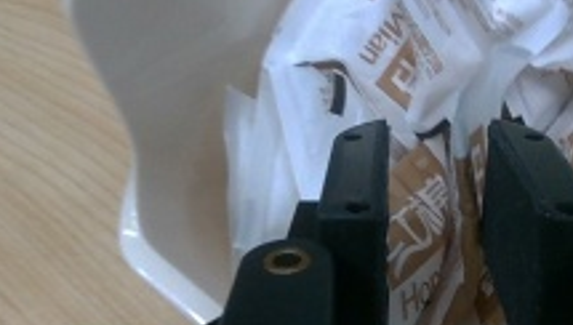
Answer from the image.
Input: Tell me the distance from the viewpoint to the white-and-brown sachet at <430, 227>.
[A] 117 millimeters
[B] 83 millimeters
Output: [A]
Input: depth of the spot at <561, 59>
[A] 121 millimeters
[B] 13 millimeters
[C] 58 millimeters
[D] 28 millimeters
Output: [A]
Input: How far back from the lens is the spot at <270, 217>?
[A] 237 millimeters
[B] 440 millimeters
[C] 128 millimeters
Output: [C]
